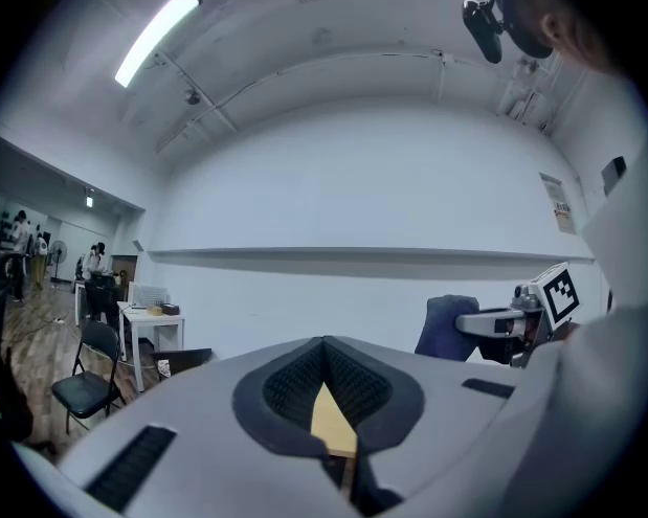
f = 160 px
- distance from camera to the spot at pixel column 455, row 239: 75 cm
- distance from camera to the spot at pixel column 293, row 318: 104 cm
- distance from camera to the spot at pixel column 295, row 288: 108 cm
- distance from camera to the spot at pixel column 419, row 214: 84 cm
- distance from camera to the spot at pixel column 406, row 343: 85 cm
- distance from camera to the spot at pixel column 264, row 263: 118 cm
